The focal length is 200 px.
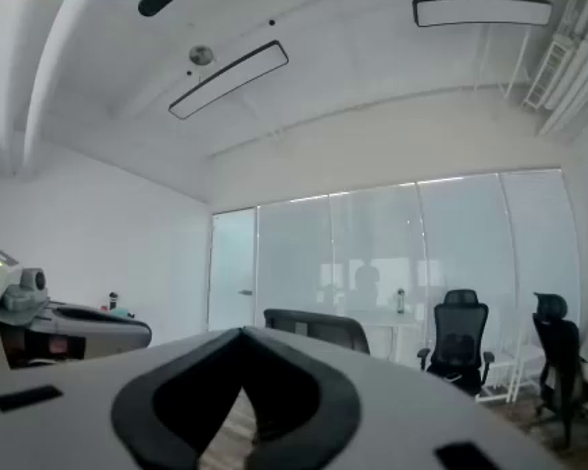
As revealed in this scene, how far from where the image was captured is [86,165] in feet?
5.086

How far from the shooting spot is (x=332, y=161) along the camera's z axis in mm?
2753

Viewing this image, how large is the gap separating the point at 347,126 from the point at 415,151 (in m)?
0.979

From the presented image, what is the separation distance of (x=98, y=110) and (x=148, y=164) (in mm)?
1050

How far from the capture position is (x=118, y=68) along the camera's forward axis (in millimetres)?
1330

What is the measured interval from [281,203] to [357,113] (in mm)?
1740

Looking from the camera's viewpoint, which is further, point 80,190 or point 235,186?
point 235,186

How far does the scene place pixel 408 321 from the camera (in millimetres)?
1936

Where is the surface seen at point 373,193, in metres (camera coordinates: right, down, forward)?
(0.992, -0.512, 2.510)

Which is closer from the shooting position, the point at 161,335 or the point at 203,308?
the point at 161,335

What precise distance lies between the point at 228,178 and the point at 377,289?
2.907 m

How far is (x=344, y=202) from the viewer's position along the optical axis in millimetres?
2624

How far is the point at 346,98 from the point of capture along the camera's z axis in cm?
234.0

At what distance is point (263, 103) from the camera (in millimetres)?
2370

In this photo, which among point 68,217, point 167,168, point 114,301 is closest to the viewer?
point 68,217

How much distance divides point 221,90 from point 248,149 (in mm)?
1956

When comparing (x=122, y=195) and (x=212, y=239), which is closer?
(x=122, y=195)

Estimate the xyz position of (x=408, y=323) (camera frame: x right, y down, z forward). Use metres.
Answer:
(1.164, 0.865, 1.902)

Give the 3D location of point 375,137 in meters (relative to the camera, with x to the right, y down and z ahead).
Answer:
(1.128, -1.280, 2.569)

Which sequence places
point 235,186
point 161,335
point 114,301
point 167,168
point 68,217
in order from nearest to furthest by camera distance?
point 68,217 < point 114,301 < point 161,335 < point 167,168 < point 235,186

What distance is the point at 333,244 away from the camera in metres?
2.588

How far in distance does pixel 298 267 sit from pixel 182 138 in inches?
108.07

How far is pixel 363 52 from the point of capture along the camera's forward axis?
1691 millimetres
